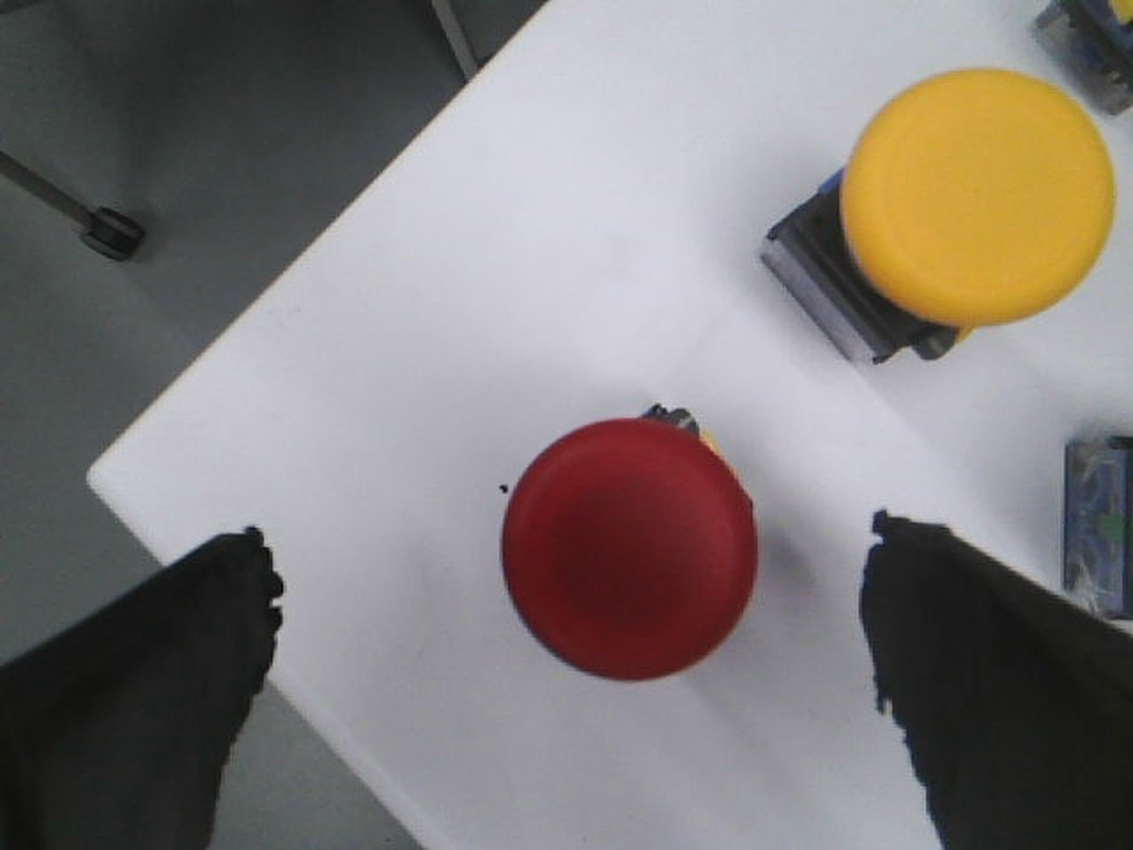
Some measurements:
### Drawing a vertical line through the red button at <627, 523>, how many of the yellow button at <978, 185> and the red button at <627, 523> lie strictly to its left in the picture: one or none?
none

### If the red button at <627, 523> rolls and bumps the yellow button at <978, 185>, does the yellow button at <978, 185> get pushed right or left as the camera sees it?
right

### Reading the image line by line, starting at the top like a page of text, which of the red button at <627, 523> or the yellow button at <978, 185> comes earlier?
the yellow button

